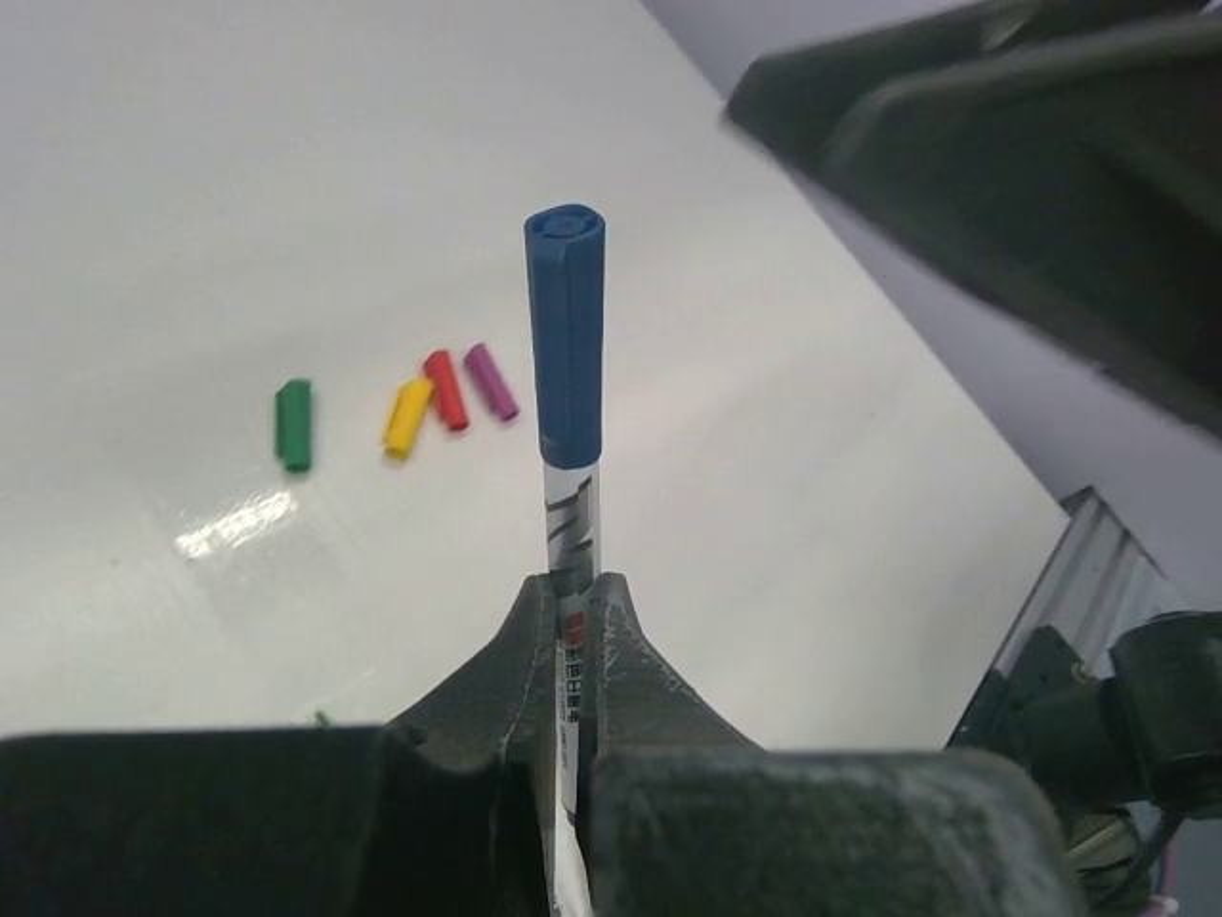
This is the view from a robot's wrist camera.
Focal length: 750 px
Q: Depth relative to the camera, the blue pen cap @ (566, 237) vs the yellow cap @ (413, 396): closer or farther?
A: closer
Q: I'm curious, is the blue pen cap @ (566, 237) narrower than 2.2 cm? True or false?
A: true
